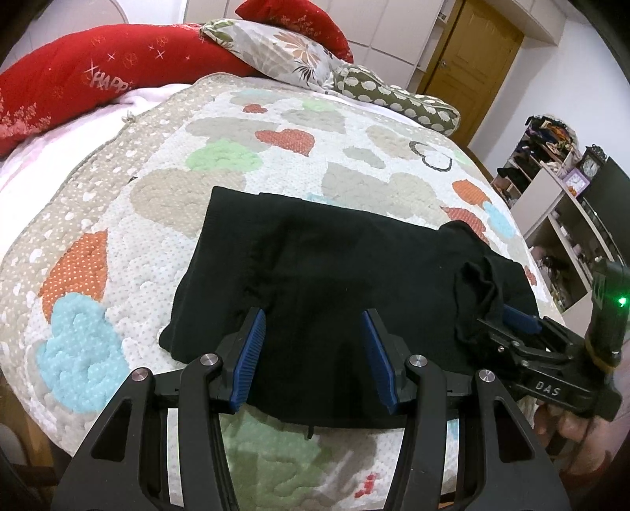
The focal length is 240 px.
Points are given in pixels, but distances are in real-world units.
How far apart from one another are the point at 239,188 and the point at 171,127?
0.649 feet

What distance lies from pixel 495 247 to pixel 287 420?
37.3 centimetres

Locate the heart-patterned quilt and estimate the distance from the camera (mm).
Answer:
(221, 157), 267 mm

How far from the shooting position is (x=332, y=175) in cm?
29.2

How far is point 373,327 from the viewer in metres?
0.101

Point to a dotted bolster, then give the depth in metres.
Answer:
[393,102], 0.590 metres

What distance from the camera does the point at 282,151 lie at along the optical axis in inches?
12.03

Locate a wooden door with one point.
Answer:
[468,66]

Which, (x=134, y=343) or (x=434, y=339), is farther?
(x=434, y=339)

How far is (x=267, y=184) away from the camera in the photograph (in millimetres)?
251

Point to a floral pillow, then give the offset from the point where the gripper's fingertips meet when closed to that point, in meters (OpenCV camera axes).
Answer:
(284, 51), offset (-0.075, -0.590, 0.347)

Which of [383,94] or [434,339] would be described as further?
[383,94]

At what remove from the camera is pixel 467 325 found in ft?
0.561

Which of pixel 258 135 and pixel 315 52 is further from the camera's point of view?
pixel 315 52

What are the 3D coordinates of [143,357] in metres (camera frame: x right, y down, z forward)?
(-0.108, 0.065, 0.118)

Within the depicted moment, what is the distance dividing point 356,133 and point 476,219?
0.873 feet

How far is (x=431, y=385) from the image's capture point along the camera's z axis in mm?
62

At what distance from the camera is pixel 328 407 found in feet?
0.398

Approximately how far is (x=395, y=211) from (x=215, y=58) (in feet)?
2.028

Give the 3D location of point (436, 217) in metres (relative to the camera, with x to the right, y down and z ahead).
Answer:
(0.171, -0.054, 0.299)

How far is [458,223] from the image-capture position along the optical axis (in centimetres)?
25.7
